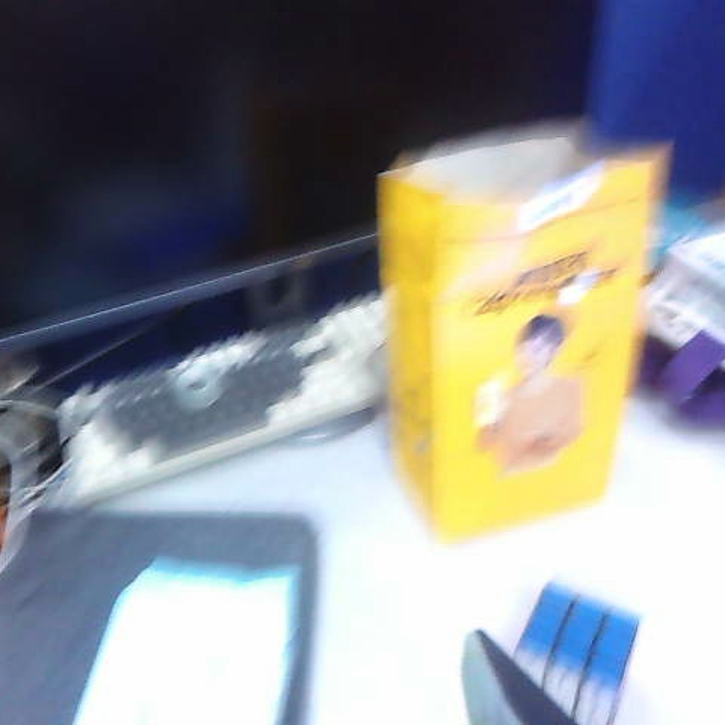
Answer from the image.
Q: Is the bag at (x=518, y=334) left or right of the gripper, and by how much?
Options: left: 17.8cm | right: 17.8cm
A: right: 17.8cm
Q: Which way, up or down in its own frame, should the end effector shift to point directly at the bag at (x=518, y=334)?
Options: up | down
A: down
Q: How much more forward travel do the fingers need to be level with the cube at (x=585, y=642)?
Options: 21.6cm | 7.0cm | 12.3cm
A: 21.6cm
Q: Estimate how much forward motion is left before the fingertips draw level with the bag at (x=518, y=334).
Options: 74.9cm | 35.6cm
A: 35.6cm
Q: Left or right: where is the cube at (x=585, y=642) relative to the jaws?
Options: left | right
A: right
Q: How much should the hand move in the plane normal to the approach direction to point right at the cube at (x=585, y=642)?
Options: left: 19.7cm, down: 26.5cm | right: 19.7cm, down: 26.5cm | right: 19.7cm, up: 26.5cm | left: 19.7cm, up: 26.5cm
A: right: 19.7cm, down: 26.5cm
